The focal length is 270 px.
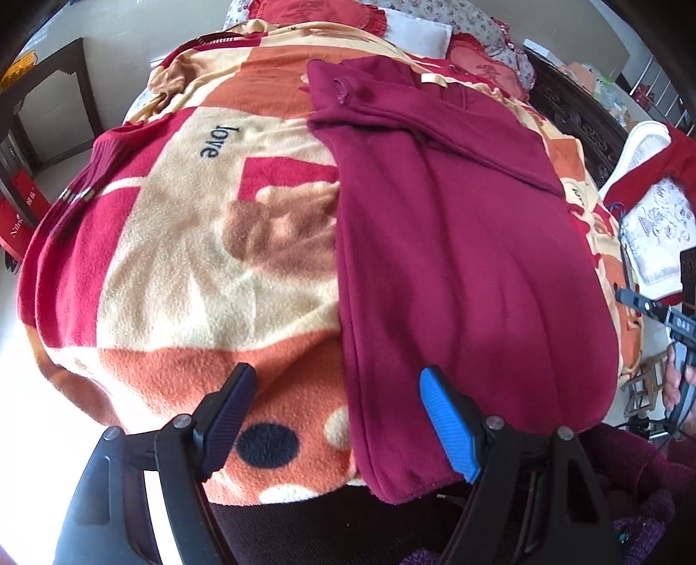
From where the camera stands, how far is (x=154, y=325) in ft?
0.398

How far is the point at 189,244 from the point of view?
0.156 metres

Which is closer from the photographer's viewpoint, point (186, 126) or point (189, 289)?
point (189, 289)

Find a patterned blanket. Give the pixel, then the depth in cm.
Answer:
(182, 243), 15.3 cm

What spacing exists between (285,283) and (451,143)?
251 mm

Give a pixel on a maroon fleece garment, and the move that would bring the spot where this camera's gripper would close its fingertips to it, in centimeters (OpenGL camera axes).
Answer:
[457,243], offset (9.6, 7.7, -6.2)

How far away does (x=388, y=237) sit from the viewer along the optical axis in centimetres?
17.8

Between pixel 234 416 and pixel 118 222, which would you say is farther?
pixel 118 222

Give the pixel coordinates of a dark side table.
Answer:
[39, 108]

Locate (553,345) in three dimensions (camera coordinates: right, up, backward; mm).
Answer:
(188, -42, -171)

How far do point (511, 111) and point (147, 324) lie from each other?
0.563m

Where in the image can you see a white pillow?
(417, 31)

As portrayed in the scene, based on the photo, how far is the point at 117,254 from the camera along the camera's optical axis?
0.421 ft

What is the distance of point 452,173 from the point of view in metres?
0.242

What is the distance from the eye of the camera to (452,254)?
0.185 meters

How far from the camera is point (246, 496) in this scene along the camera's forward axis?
113 mm

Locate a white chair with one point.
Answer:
[653, 208]

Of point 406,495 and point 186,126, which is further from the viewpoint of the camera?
point 186,126

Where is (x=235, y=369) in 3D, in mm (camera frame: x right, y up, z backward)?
(-42, -30, -102)

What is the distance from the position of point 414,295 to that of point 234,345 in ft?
0.362

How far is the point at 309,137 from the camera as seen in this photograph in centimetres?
23.3

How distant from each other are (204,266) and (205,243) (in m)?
0.019
